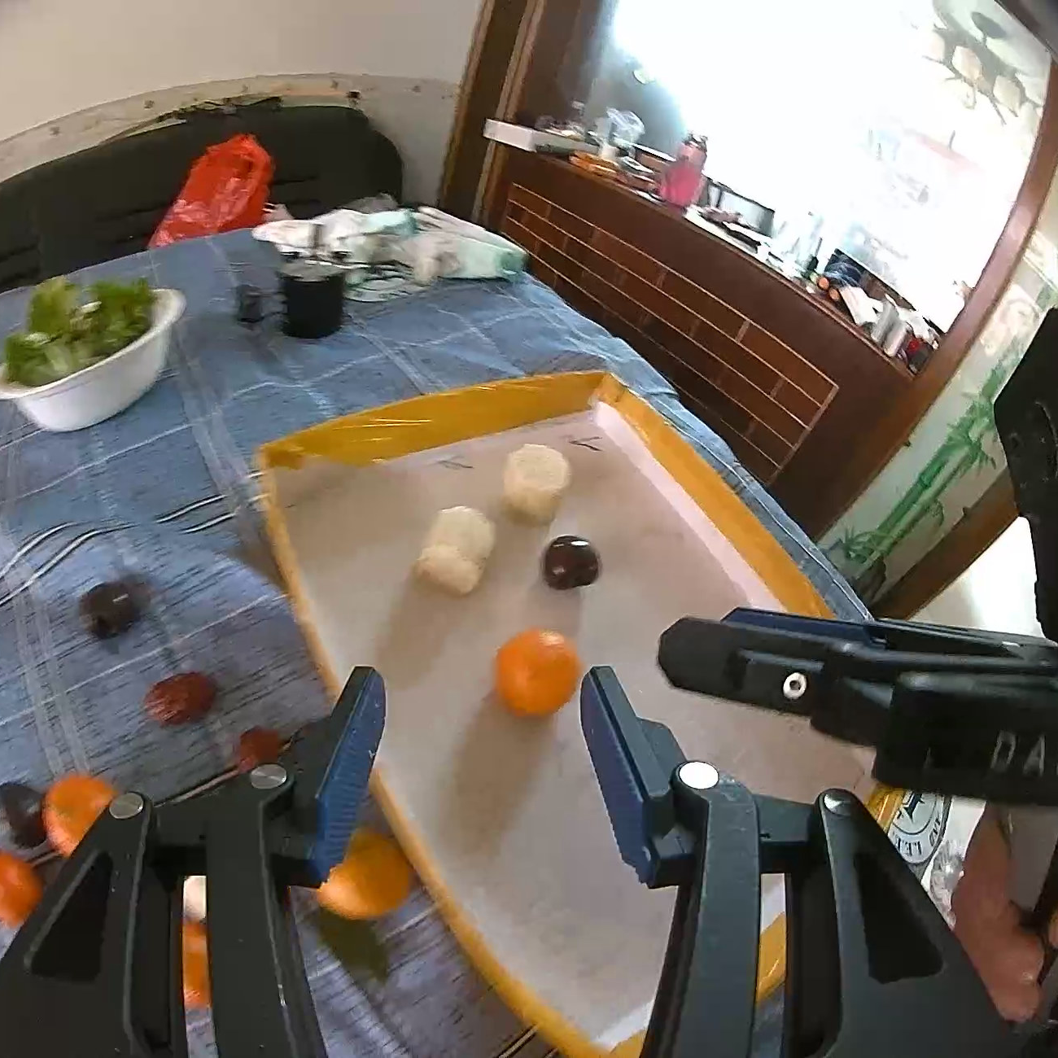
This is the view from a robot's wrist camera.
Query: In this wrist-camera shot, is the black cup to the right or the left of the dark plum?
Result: Left
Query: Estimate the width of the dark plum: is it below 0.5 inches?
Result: No
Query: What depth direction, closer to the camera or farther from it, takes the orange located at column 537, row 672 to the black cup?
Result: Farther
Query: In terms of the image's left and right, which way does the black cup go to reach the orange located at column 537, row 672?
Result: Right
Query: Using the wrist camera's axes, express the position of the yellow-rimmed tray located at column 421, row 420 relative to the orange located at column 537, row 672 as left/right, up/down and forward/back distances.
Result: 2 inches to the left, 5 inches up and 3 inches forward
